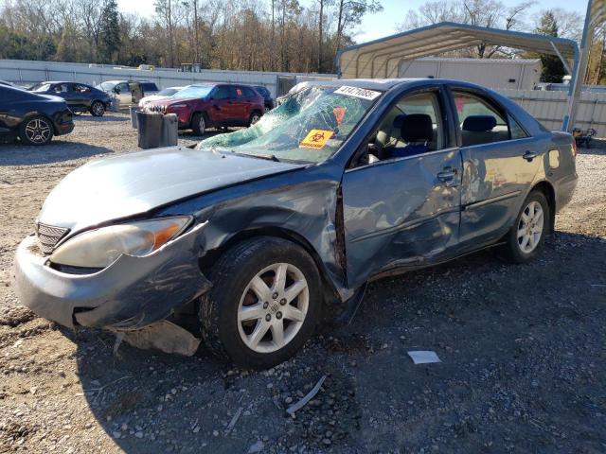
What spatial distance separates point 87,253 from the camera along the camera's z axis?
2.39m

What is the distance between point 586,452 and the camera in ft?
7.47

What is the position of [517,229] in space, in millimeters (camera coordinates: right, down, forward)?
(1960, 22, 4453)

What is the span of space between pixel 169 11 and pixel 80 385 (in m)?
69.4

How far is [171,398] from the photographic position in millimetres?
2564

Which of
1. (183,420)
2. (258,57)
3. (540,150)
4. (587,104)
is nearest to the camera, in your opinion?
(183,420)

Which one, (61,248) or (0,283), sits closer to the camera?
(61,248)

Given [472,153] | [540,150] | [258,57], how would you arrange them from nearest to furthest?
[472,153], [540,150], [258,57]

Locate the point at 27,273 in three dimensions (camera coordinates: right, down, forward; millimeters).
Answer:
(-1454, 248, 2576)

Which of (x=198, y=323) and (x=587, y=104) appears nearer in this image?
(x=198, y=323)

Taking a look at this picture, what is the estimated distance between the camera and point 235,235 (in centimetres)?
263

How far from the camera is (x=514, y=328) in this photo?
11.3ft

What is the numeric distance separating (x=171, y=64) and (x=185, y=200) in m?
68.7

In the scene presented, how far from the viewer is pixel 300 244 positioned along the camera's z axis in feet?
9.50

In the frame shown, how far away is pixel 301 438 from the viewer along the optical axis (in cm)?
231

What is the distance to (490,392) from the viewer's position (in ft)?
8.87

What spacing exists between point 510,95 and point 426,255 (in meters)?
16.0

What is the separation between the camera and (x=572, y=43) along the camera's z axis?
1467cm

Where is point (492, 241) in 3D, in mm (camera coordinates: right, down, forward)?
(1657, 128, 4254)

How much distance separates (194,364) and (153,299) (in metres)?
0.70

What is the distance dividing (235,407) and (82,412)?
2.50 feet

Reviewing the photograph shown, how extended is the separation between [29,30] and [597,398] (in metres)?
80.2

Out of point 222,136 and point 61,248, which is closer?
point 61,248
